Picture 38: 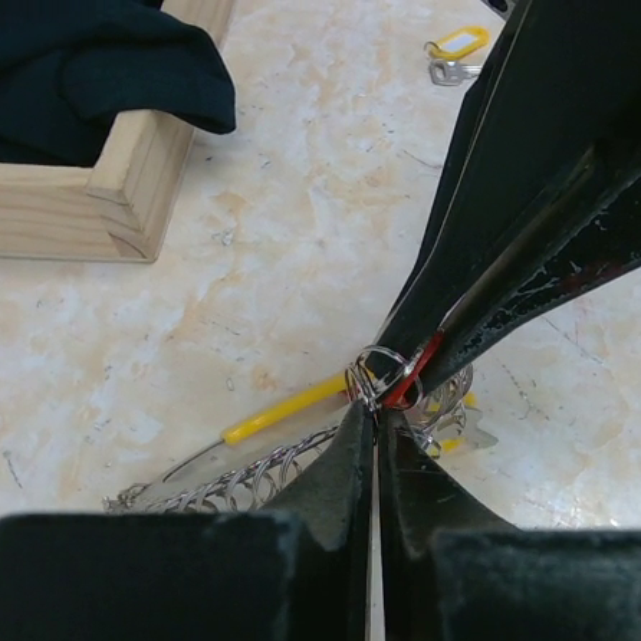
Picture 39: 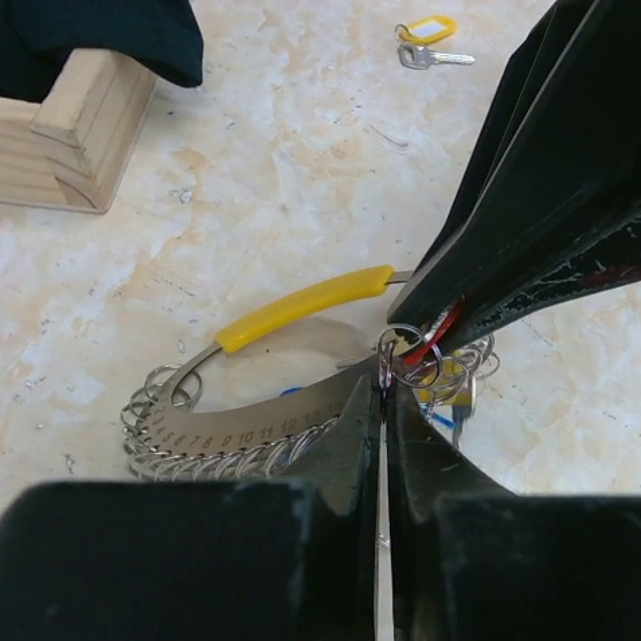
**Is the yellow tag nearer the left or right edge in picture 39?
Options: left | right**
right

